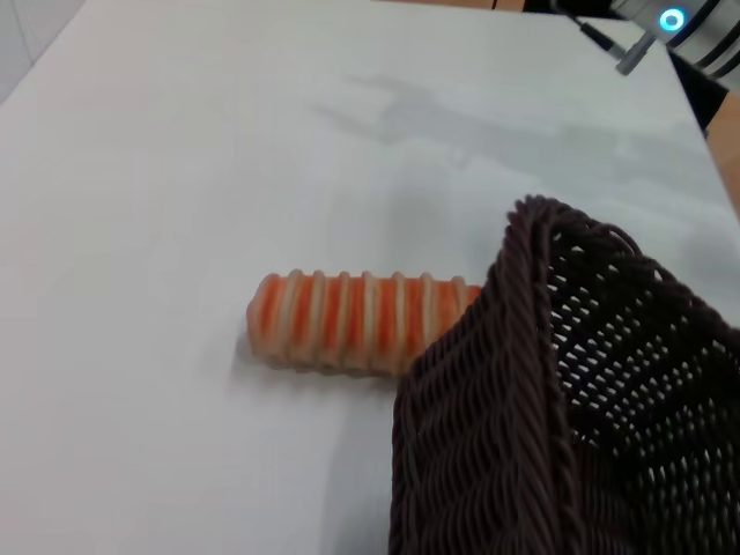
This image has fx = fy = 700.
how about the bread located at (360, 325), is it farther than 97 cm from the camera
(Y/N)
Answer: N
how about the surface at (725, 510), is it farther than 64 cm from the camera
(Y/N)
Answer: N
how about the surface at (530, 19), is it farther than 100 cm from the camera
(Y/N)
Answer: N
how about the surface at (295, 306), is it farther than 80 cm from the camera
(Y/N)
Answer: N
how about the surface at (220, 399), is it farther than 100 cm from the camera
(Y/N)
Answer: N
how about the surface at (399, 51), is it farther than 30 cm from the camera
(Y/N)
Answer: Y
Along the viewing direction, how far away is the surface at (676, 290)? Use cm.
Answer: The depth is 34.0 cm.
